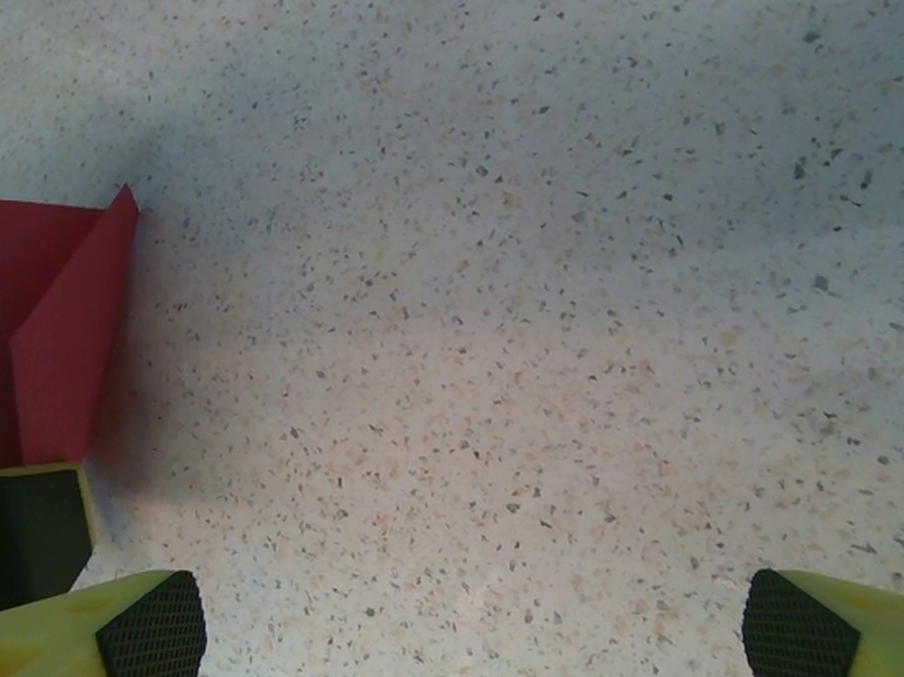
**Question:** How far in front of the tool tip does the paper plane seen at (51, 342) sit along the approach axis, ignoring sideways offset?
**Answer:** 17.2 cm

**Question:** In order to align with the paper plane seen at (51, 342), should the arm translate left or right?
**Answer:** Left

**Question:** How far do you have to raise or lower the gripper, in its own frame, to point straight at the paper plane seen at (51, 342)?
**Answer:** Down by 3.6 cm

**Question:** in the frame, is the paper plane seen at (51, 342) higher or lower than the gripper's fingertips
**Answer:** Higher

